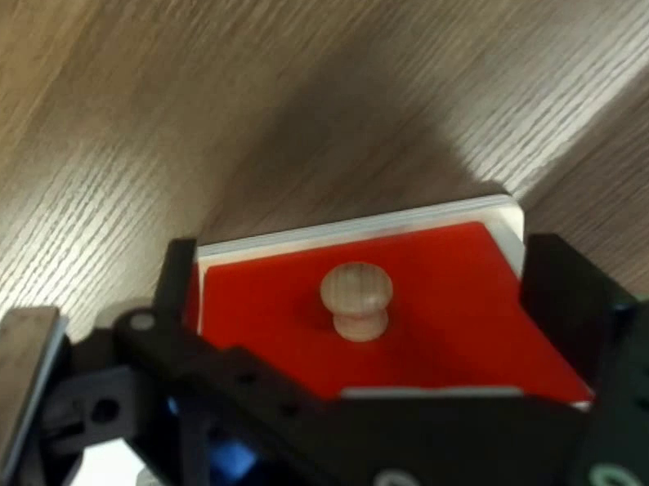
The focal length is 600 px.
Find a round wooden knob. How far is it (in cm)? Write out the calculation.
Position in the image: (358, 295)
Opposite edges: (356, 262), (356, 342)
Span in pixels = 342 - 262 = 80 px
Physical span ≈ 2.8 cm
Depth = focal length · physical span / span in pixels = 600 · 2.8 / 80 = 21.0 cm
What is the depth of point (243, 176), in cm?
24.4
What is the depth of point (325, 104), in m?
0.226
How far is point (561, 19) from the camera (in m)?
0.208
